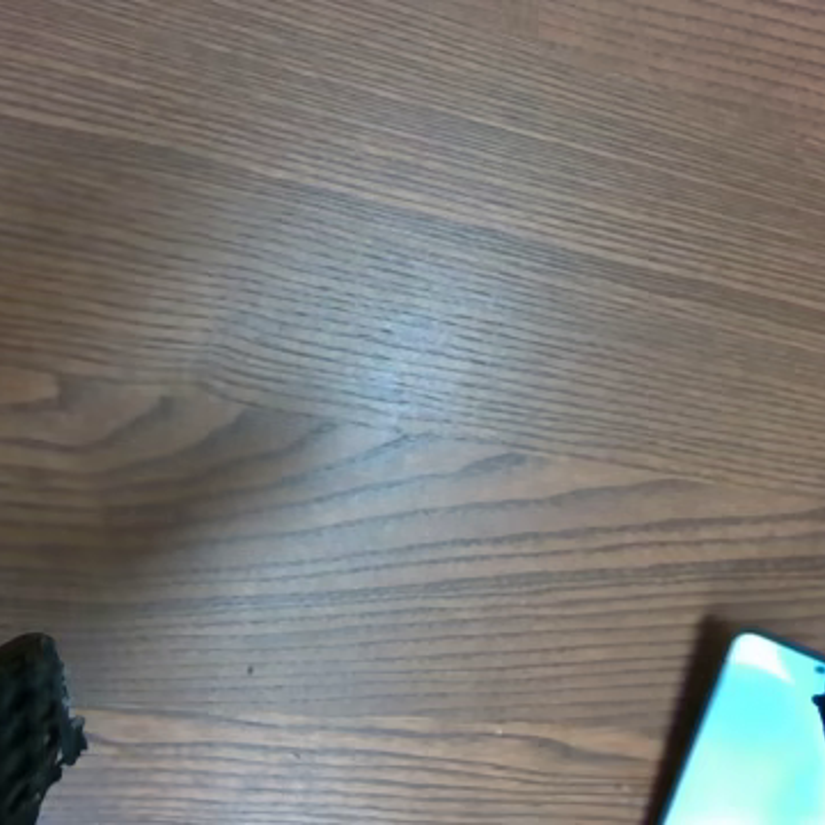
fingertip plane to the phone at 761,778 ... 0.176m.
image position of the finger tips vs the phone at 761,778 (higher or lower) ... Higher.
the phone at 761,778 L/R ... Right.
